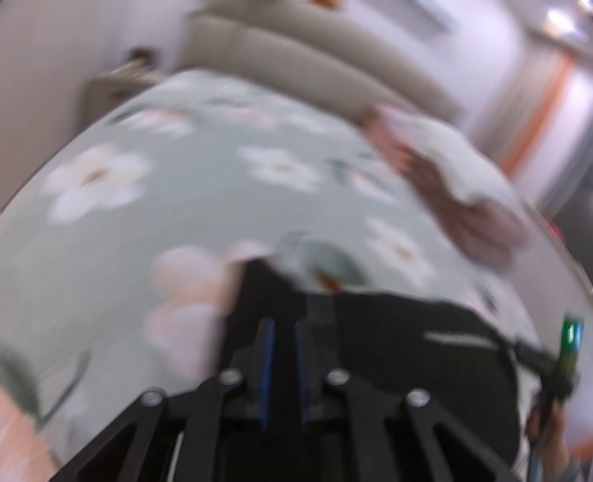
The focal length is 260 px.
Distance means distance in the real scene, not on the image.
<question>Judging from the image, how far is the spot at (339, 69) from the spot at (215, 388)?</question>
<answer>~161.5 centimeters</answer>
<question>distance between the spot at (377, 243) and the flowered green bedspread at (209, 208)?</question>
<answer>~33.6 centimeters</answer>
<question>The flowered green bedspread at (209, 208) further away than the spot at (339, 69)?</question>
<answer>Nope</answer>
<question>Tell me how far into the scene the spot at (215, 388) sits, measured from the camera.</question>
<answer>~6.5 centimeters</answer>
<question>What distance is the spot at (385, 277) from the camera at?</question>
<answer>~44.4 centimeters</answer>
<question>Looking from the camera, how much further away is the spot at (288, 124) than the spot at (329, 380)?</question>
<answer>~78.8 centimeters</answer>
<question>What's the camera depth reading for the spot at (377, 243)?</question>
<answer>~51.7 centimeters</answer>
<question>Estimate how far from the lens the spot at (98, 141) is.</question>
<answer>~35.9 centimeters</answer>
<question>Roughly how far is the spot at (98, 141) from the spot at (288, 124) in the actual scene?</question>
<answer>~64.8 centimeters</answer>
